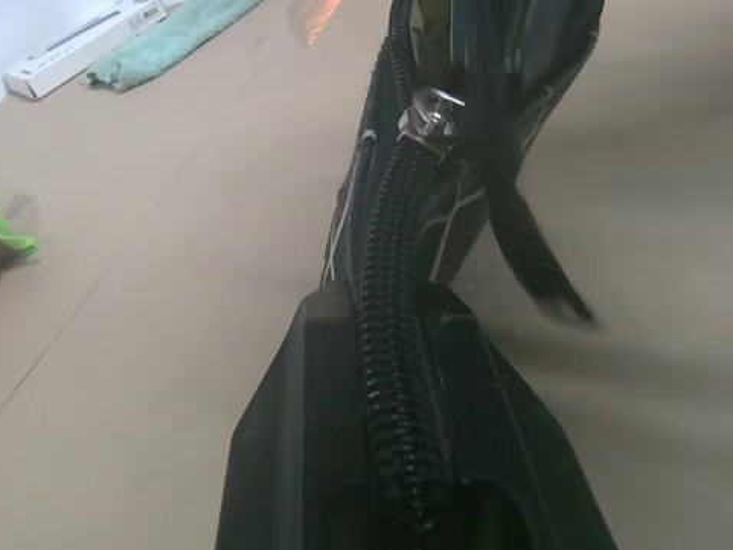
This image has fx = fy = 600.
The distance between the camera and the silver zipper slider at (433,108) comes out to 86 mm.
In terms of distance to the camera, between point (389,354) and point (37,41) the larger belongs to point (37,41).
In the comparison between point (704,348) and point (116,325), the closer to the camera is point (704,348).
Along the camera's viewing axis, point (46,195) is 394 mm out.
